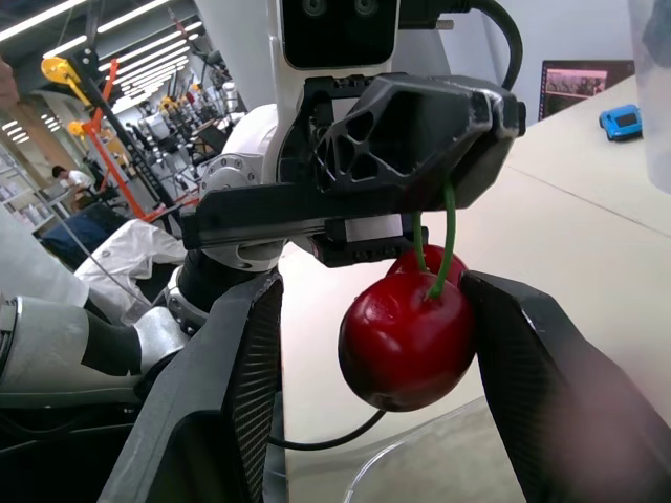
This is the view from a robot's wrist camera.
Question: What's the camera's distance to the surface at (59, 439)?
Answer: 25.9 centimeters

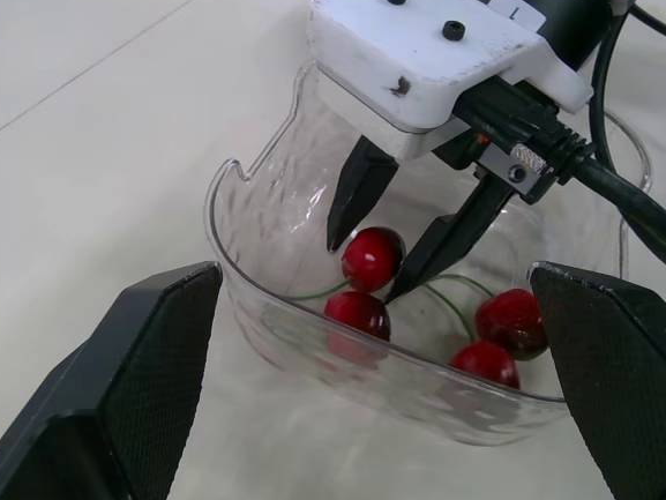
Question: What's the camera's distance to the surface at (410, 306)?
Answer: 21.5 centimeters

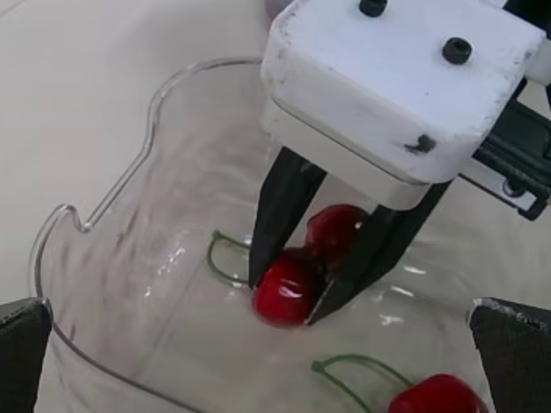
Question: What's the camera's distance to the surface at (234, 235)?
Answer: 26.6 centimeters

